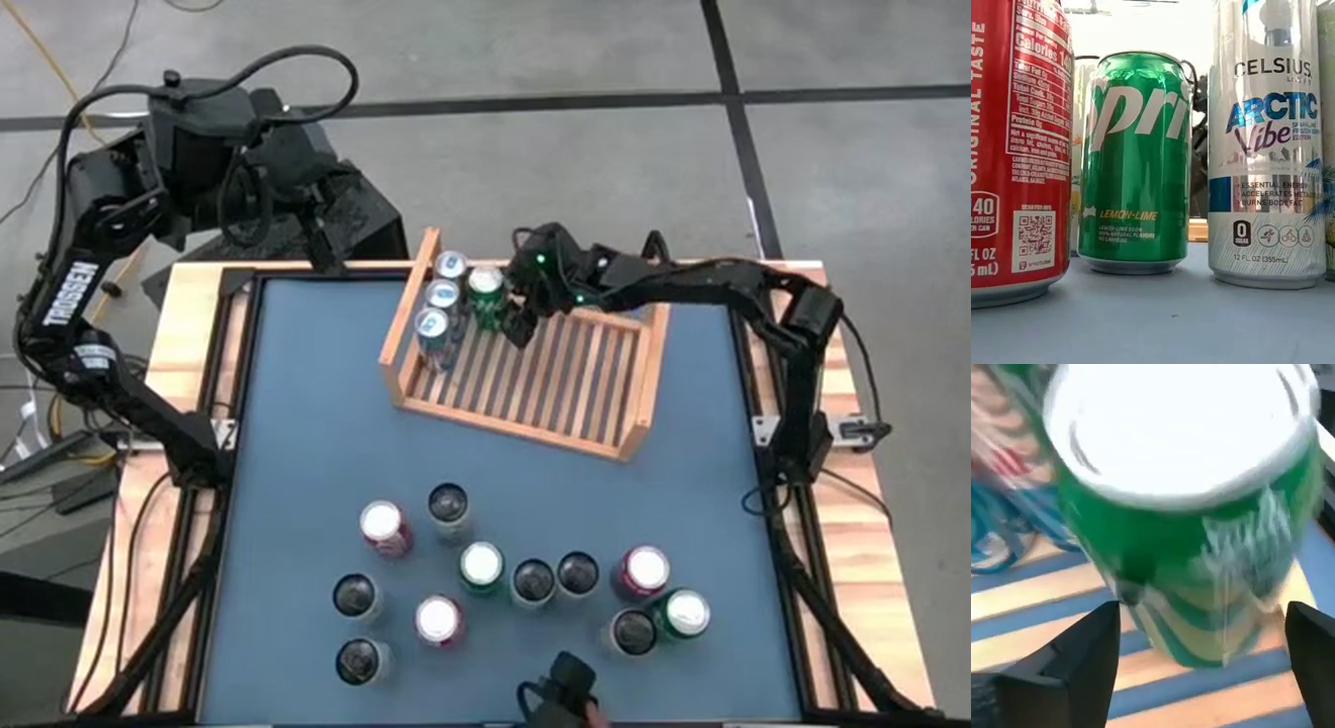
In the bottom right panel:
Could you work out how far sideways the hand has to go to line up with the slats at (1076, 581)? left: 0.065m
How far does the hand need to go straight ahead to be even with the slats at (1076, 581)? 0.077m
